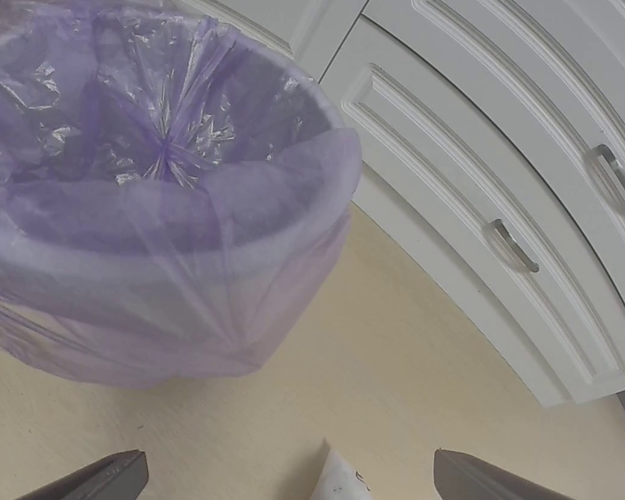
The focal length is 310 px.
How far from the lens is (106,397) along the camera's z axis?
230 millimetres

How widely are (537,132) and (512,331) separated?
0.362 metres

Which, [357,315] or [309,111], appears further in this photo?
[357,315]

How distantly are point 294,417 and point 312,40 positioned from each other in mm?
528

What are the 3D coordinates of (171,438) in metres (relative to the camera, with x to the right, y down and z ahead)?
(-0.133, 0.175, 0.242)

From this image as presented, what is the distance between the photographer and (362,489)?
24.7cm

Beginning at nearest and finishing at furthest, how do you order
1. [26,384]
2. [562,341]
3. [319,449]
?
1. [26,384]
2. [319,449]
3. [562,341]

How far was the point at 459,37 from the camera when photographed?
351 millimetres

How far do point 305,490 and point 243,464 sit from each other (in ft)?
0.252

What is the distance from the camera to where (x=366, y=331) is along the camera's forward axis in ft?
1.426

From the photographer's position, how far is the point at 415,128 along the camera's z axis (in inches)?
17.64

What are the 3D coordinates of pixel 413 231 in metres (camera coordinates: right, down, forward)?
(0.180, -0.036, 0.551)

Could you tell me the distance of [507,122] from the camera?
0.375m

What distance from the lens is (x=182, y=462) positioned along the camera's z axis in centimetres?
23.4

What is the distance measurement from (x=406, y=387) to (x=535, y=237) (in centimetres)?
30.2

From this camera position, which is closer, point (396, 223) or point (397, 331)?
point (397, 331)

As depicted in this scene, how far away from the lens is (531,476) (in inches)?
17.46

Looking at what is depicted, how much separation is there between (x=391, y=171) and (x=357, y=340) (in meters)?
0.272

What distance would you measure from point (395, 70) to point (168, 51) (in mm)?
327

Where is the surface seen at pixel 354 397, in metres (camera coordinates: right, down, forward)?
(0.057, 0.184, 0.366)

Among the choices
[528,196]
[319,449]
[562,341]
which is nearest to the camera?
[319,449]

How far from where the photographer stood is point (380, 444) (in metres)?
0.343
